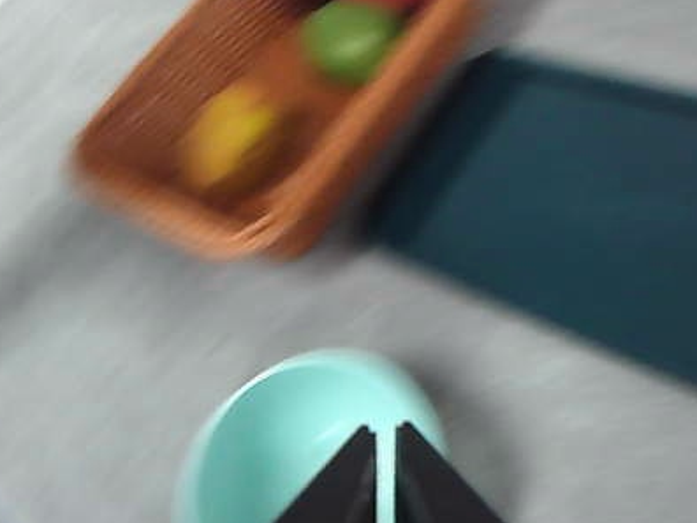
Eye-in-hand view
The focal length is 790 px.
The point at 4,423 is 0.0 centimeters above the table.
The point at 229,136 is 5.3 centimeters above the table.
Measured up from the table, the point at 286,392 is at 3.9 centimeters.
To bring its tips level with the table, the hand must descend 25.4 centimeters.
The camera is 36.7 centimeters above the table.
